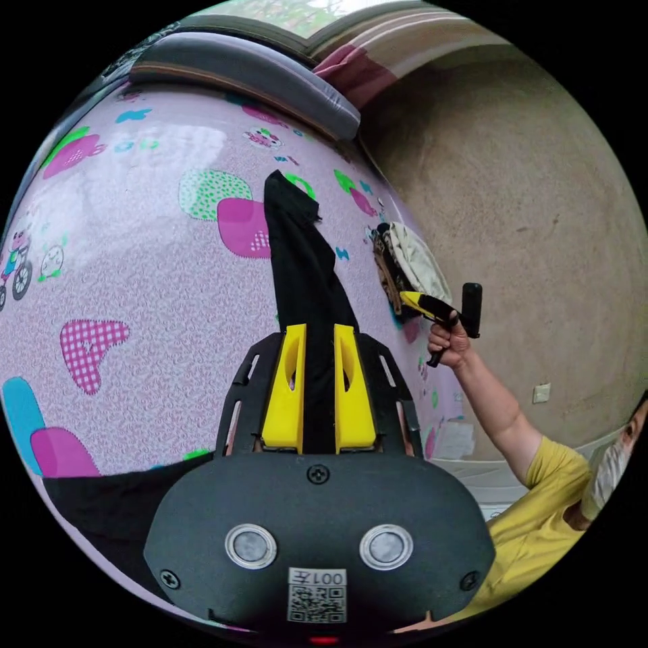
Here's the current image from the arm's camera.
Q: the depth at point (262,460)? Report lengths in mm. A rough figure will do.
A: 49 millimetres
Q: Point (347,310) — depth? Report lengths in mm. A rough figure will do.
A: 436 millimetres
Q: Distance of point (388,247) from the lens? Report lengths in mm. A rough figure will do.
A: 547 millimetres
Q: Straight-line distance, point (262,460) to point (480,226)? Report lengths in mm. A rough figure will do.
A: 1100 millimetres
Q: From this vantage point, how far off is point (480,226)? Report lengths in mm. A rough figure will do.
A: 652 millimetres
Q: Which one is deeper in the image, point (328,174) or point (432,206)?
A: point (432,206)
